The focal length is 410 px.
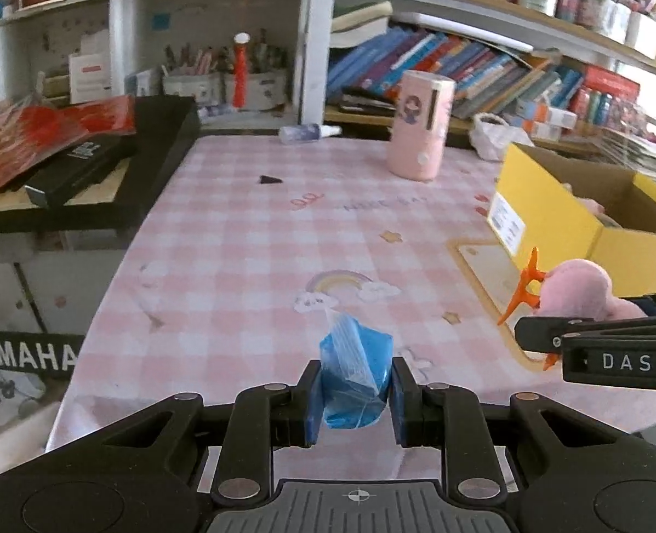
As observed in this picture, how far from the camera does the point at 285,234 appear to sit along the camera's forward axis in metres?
0.45

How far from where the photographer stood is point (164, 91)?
85.1 centimetres

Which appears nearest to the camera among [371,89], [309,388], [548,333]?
[309,388]

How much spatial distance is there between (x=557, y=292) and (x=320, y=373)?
132 millimetres

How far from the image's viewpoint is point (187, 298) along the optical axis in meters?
0.35

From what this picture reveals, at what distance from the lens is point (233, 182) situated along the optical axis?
55.9cm

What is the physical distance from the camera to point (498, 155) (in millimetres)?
729

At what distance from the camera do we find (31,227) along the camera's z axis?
474mm

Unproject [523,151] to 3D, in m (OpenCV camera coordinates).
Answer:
(0.242, -0.145, 0.457)

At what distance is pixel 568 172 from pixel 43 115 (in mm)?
884

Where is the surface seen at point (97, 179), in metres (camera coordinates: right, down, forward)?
(-0.330, -0.123, 0.510)

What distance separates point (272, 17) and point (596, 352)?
98.2cm

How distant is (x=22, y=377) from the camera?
0.79m

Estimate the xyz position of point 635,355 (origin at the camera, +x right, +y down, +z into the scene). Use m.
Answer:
(0.109, 0.032, 0.114)

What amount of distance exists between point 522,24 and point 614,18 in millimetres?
226

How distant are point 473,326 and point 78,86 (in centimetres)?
89.4

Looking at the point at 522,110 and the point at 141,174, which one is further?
the point at 522,110

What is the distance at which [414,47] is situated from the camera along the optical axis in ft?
2.44

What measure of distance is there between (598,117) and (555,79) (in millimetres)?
177

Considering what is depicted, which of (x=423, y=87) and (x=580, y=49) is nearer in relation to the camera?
(x=423, y=87)

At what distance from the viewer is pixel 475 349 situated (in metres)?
0.33

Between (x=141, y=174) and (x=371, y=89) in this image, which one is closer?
(x=141, y=174)

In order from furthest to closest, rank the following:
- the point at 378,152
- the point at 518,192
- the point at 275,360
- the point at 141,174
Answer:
the point at 378,152
the point at 141,174
the point at 518,192
the point at 275,360
